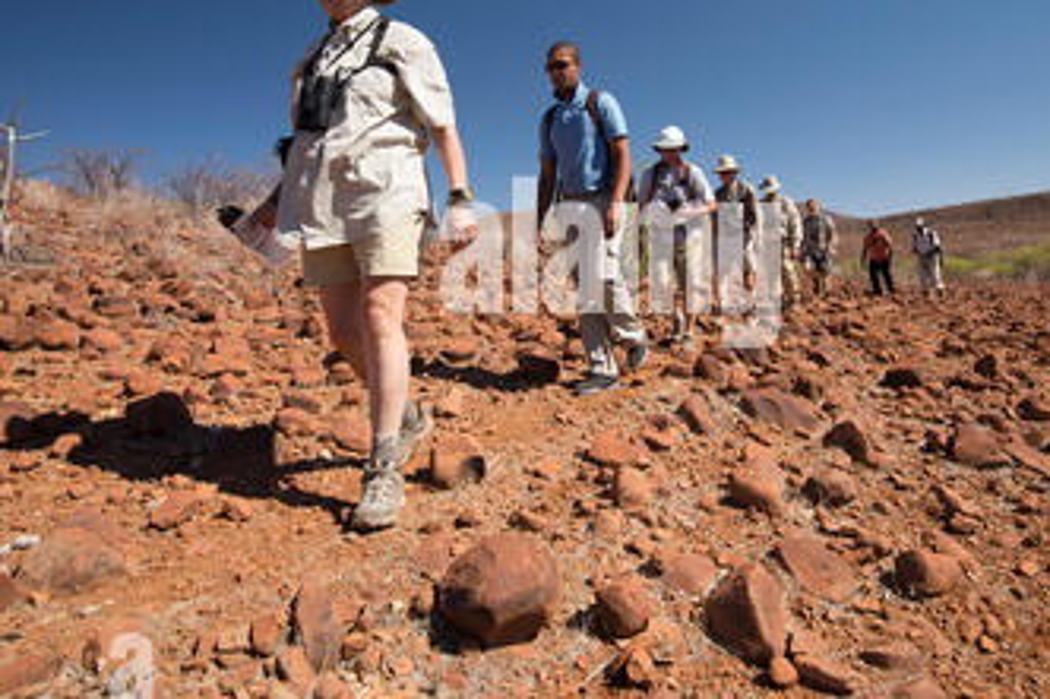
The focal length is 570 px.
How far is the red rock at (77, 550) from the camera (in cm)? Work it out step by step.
Endpoints: (16, 577), (124, 535)
Physical size ~ 30.4 cm
Size in the image = sqrt((124 - 16)**2 + (577 - 535)**2) = 116 px
Distance = focal length * physical size / size in the image = 570 * 30.4 / 116 = 149.4 cm
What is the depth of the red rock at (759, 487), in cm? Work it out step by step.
Endpoints: (726, 487), (785, 487)
Physical size ~ 21.1 cm
Size in the image = 785 - 726 = 59 px
Distance = focal length * physical size / size in the image = 570 * 21.1 / 59 = 203.8 cm
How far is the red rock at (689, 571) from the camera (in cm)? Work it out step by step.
Endpoints: (661, 574), (718, 574)
Physical size ~ 16.2 cm
Size in the image = 718 - 661 = 57 px
Distance = focal length * physical size / size in the image = 570 * 16.2 / 57 = 162.0 cm
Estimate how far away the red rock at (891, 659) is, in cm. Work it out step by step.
Endpoints: (860, 655), (922, 658)
Physical size ~ 15.2 cm
Size in the image = sqrt((922 - 860)**2 + (658 - 655)**2) = 62 px
Distance = focal length * physical size / size in the image = 570 * 15.2 / 62 = 139.7 cm
